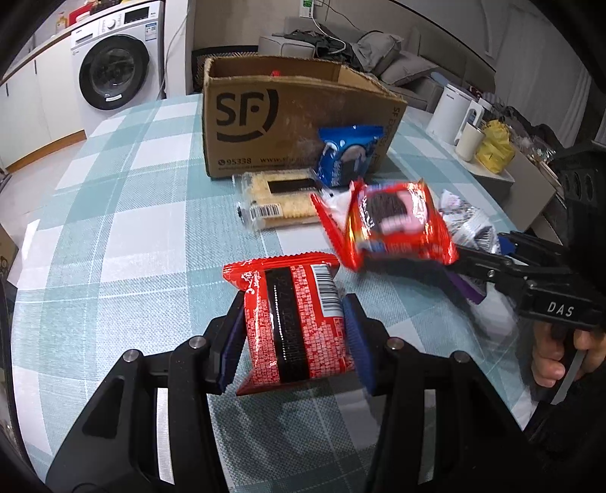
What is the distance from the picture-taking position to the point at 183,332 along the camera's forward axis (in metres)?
0.147

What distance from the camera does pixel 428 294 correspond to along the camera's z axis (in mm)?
200

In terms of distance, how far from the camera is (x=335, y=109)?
231 mm

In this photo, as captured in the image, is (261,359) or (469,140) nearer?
(261,359)

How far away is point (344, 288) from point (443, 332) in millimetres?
110

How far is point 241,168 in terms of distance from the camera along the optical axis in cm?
26.1

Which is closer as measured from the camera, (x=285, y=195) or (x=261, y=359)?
(x=261, y=359)

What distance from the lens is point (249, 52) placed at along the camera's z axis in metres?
1.821

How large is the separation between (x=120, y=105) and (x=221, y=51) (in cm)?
118.1

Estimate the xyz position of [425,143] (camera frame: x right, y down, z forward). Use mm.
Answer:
(318, -237, 481)

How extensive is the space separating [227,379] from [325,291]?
0.060 metres

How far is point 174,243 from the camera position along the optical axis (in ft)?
0.630

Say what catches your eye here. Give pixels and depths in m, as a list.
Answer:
- counter [114, 235]: 0.182 m
- red barcode pack [294, 322]: 0.096 m
- SF box [288, 125]: 0.233 m

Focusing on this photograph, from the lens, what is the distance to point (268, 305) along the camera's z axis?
101 mm

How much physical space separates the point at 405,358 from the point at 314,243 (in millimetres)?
162

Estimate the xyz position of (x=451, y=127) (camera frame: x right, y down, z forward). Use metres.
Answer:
(0.758, -0.547, 0.862)

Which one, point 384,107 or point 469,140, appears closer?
point 384,107

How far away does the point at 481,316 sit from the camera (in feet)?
0.631
